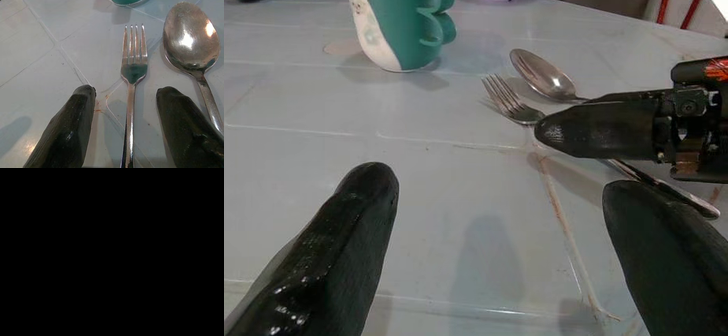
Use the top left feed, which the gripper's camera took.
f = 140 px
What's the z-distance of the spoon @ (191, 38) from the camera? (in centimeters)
Close to 10.9 cm.
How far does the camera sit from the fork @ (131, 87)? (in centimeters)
Somewhere near 10.8 cm.
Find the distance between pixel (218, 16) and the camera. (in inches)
Estimated at 5.3 in.
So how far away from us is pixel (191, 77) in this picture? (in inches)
Close to 4.1 in.
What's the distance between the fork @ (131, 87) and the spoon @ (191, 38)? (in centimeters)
About 6.0 cm, straight-line.
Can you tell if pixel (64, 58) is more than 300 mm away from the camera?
no
